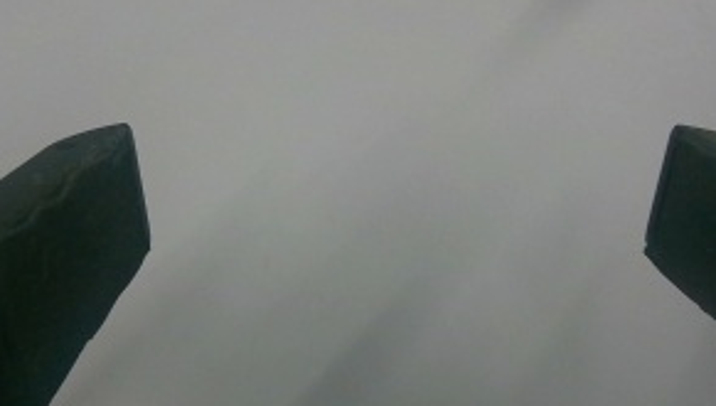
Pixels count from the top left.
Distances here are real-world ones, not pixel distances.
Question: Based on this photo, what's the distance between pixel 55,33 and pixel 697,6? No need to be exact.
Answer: 10 inches

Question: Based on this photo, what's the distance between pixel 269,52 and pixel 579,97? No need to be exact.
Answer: 4 inches

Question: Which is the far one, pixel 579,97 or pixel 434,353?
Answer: Pixel 579,97

